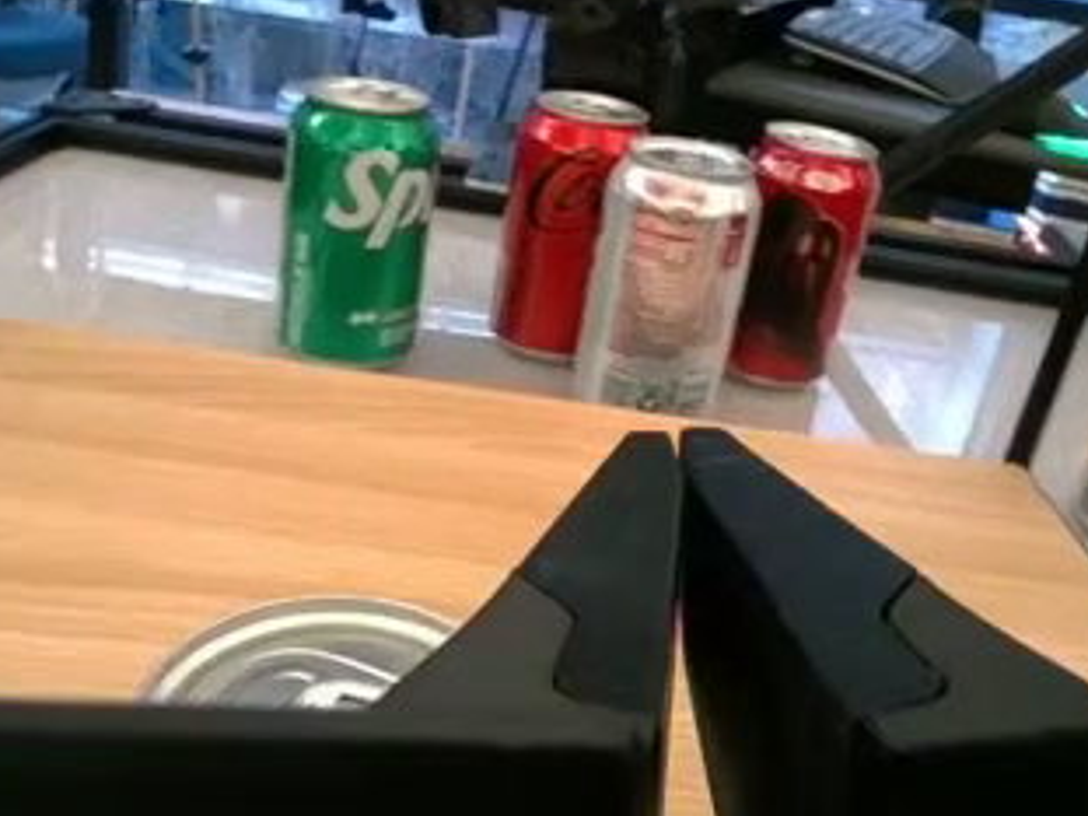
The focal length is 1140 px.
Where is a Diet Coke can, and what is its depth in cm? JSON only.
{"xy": [683, 187], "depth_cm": 46.5}
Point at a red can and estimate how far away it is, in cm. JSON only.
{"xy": [582, 131], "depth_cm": 52.7}
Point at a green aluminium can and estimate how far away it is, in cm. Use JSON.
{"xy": [365, 141], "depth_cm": 47.5}
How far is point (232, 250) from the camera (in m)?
0.656
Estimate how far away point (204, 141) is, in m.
0.809
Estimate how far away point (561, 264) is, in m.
0.548
